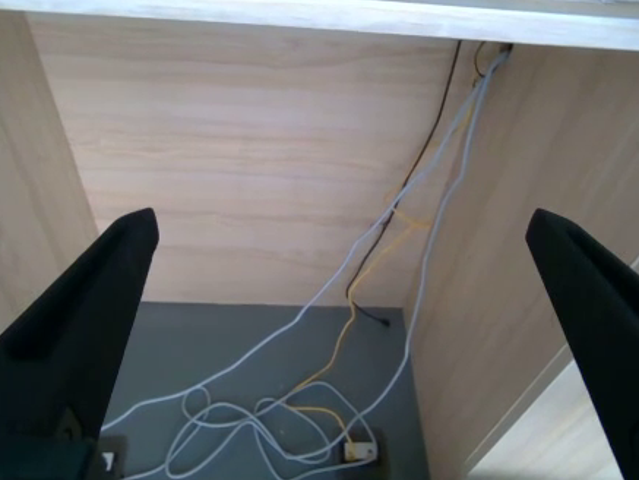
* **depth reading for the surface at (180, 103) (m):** 0.821
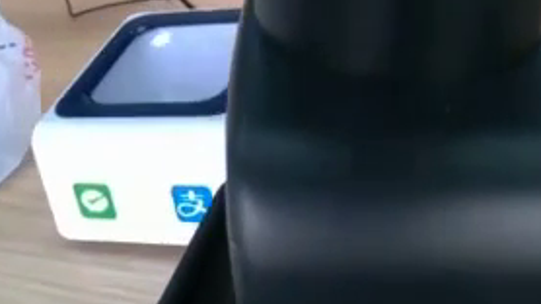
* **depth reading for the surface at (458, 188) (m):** 0.056
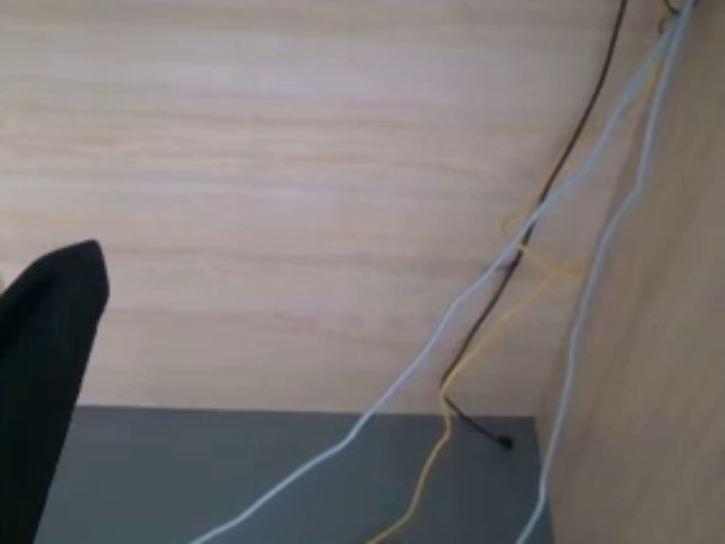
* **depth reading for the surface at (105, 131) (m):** 0.887
